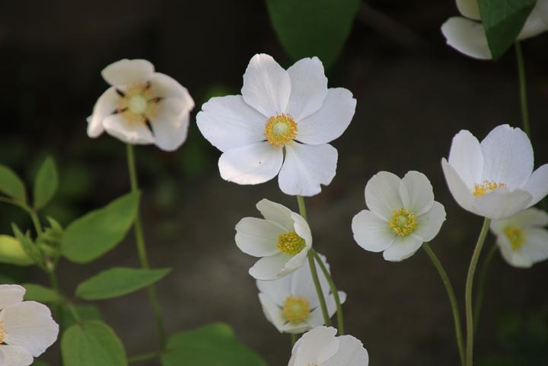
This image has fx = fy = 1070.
Relative to the camera, the green flower stem @ (143,248) sits at a depth of 495 millimeters.
The range from the camera to the green leaf @ (118,282) is 445 millimeters.
As the crow flies, the white blossom facing camera @ (278,126) to the green leaf @ (118,282) is 93 millimeters.
In camera coordinates, the white blossom facing camera @ (278,126) has a depth of 434 millimeters.
